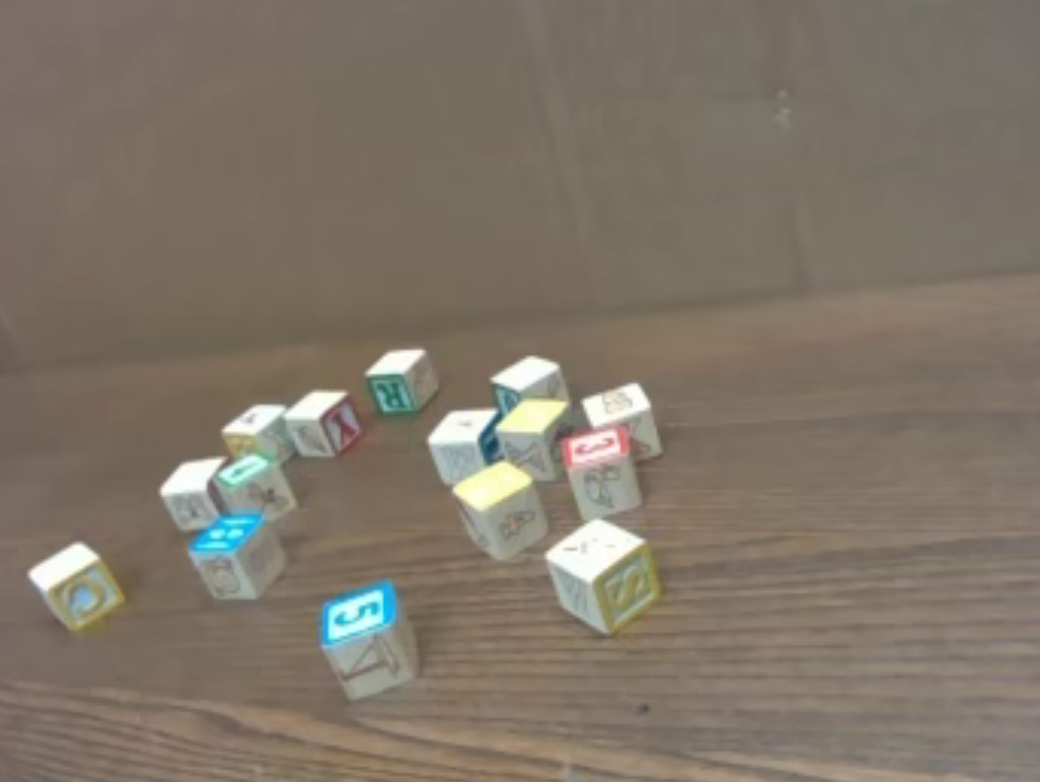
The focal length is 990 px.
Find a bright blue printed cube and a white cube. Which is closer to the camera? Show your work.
Bright blue printed cube: pixel (232, 552), depth ≈ 47.4 cm
White cube: pixel (369, 643), depth ≈ 39.2 cm
Depths: 39.2 < 47.4
Answer: white cube
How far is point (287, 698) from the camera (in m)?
0.415
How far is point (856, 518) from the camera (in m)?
0.420
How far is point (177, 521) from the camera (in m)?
0.561
